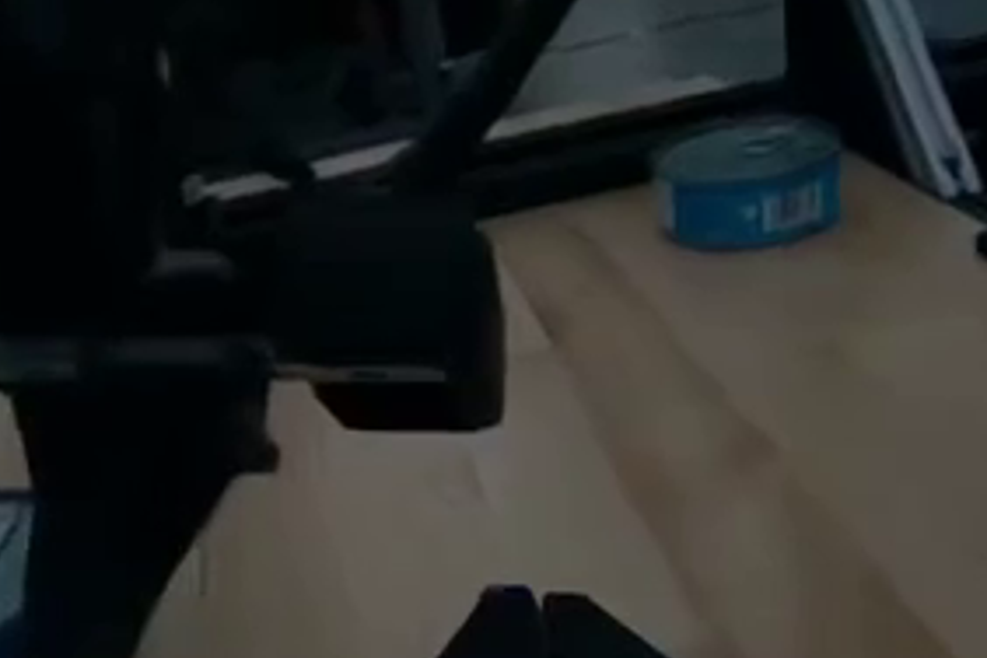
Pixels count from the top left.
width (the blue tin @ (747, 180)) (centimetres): 7.7
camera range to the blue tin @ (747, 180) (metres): 0.491
